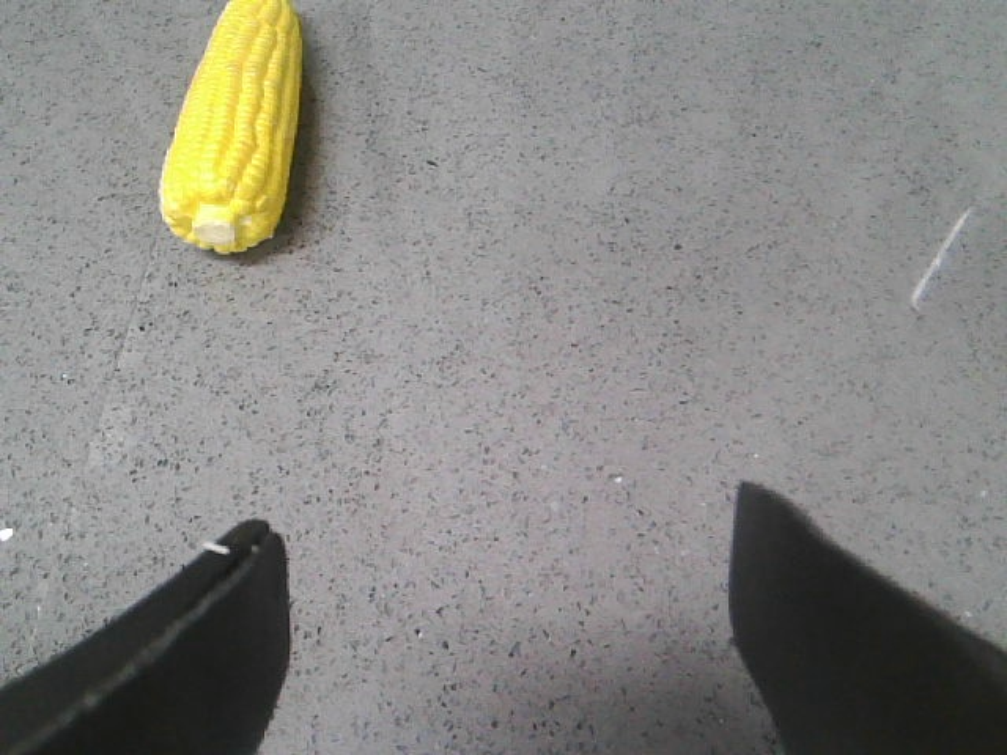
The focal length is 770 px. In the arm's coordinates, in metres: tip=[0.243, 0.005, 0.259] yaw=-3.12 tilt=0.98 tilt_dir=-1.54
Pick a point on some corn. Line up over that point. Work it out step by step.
Corn: at (225, 173)
Spot straight below the gripper: (531, 751)
Gap right in the picture ~ -0.115 m
Gap up in the picture ~ 0.204 m
Picture right, in the arm's axes = (cos(yaw), sin(yaw)) = (cos(-3.12), sin(-3.12)) = (-1.000, -0.022)
Picture up, in the arm's axes = (-sin(yaw), cos(yaw)) = (0.022, -1.000)
Move = gap right * picture right + gap up * picture up = -0.115 * (-1.000, -0.022) + 0.204 * (0.022, -1.000) = (0.119, -0.201) m
Target = tip + move = (0.243, 0.005) + (0.119, -0.201) = (0.362, -0.196) m
Distance to move = sqrt(0.119**2 + (-0.201)**2) = 0.234 m
Lined up before moving (within 0.02 m)? 0.234 >= 0.02, so no
